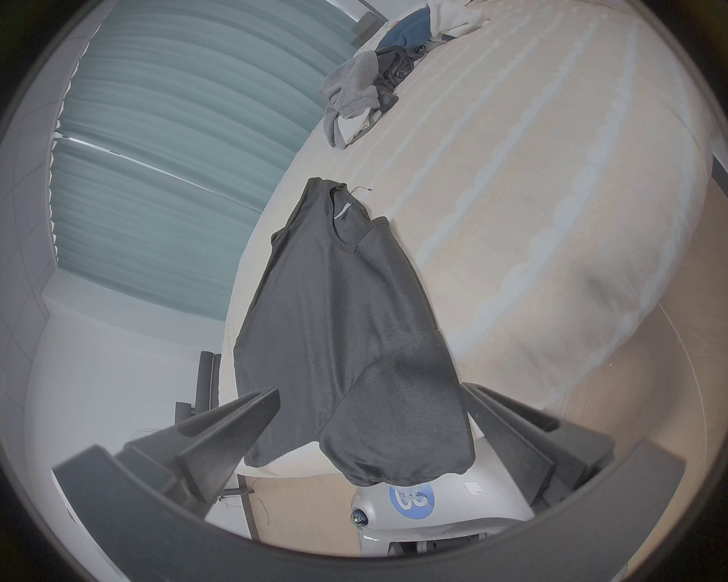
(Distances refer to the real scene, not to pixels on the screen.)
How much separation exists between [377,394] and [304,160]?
0.91 metres

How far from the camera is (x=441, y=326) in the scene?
0.453 feet

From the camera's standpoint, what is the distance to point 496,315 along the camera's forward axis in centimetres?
11.1

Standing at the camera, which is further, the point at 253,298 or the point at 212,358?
the point at 212,358

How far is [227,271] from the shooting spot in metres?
1.88

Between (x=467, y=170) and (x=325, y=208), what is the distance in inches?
9.90

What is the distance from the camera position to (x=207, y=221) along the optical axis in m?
1.41

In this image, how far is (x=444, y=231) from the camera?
0.512 feet

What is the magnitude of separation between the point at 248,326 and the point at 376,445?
547 mm

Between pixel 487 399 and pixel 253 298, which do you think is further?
pixel 253 298

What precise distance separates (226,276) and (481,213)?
2.42 metres

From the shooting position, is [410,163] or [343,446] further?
[410,163]

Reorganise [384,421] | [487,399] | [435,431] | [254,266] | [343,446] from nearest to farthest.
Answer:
[487,399], [435,431], [384,421], [343,446], [254,266]

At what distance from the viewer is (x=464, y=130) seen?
0.16 meters

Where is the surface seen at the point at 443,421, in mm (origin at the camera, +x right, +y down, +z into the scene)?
(54, 87, 111)

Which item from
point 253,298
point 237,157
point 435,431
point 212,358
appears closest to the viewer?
point 435,431

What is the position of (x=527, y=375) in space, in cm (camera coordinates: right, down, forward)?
(9.6, 4.9, 8.9)

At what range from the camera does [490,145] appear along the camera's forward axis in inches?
5.32

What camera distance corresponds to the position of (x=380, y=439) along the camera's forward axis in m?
0.14

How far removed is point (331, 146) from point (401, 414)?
643 mm

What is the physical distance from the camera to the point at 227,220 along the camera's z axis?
1.48m

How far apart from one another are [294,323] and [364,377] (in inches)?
7.23

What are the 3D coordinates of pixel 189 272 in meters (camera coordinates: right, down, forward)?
(-1.912, -0.209, 1.724)
